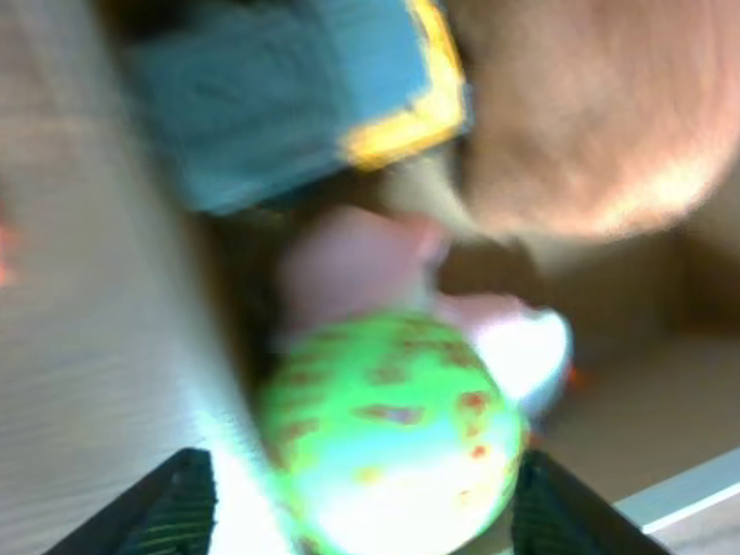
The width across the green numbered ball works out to 57 mm.
